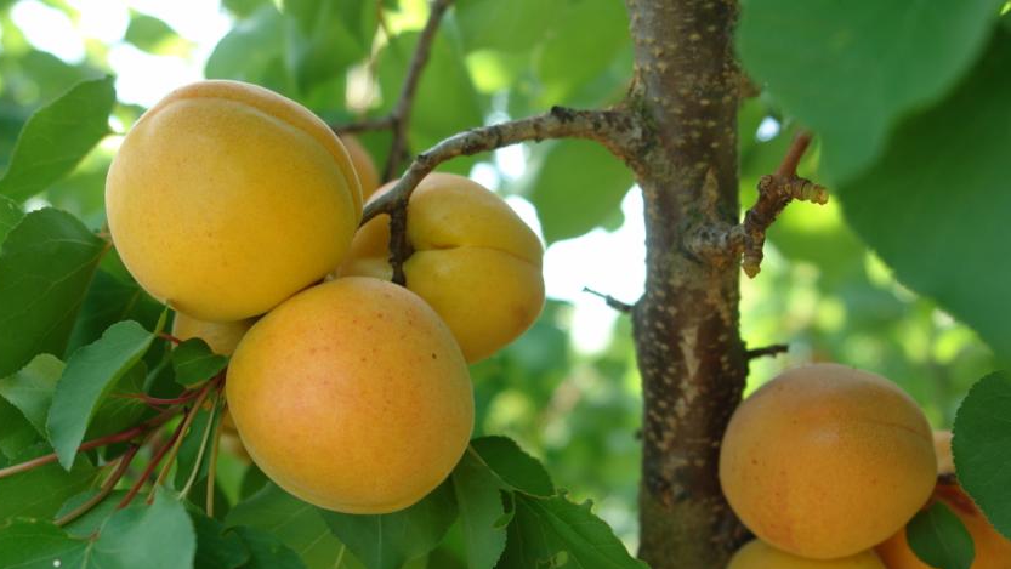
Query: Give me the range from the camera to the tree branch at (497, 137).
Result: 30.5cm
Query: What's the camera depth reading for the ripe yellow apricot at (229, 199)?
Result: 27.2cm
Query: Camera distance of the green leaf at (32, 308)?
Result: 29.9cm
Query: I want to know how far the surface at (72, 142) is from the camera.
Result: 35.2cm
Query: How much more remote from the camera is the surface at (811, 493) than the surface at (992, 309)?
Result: 9.7cm
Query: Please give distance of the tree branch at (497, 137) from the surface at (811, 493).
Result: 9.6cm
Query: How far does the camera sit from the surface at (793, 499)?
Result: 30.8cm
